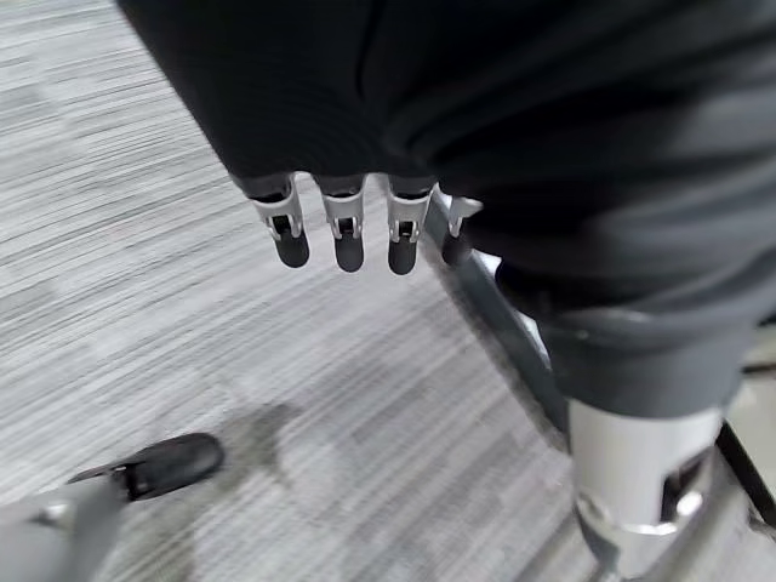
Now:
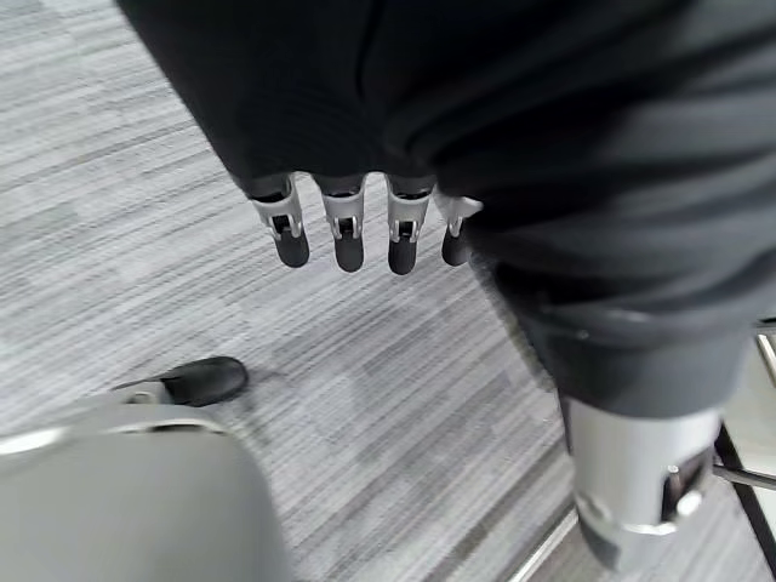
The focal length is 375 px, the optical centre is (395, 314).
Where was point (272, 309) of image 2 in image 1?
[252, 378]
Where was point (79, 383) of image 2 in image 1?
[44, 468]
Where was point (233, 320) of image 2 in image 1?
[210, 392]
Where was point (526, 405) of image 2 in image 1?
[536, 467]
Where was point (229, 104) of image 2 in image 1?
on the gripper
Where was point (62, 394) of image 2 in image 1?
[26, 481]
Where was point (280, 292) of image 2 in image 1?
[262, 359]
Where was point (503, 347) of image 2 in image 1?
[506, 404]
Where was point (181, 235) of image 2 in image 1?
[159, 306]
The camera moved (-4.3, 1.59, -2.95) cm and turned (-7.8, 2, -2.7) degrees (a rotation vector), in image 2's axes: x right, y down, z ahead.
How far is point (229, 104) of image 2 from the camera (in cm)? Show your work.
Same point in image 1: it moves with the camera, so can't triangulate
Depth ≈ 7.2 cm
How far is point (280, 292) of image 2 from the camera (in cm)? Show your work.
Same point in image 1: (262, 359)
Lens distortion: small
Without the rotation = (262, 359) rotated by (7.8, -2, 2.7) degrees = (247, 301)
Shift in x = 247 - 280 = -33 px
Pixels from centre = 247 - 395 = -148 px
Depth = (focal length * move right - pixels from centre * move ahead) / shift = (375 * (-4.3) - (-148) * (-2.95)) / (-33) = (-1612.5 - 436.6) / (-33) = -2049.1 / (-33) = 62.1 cm
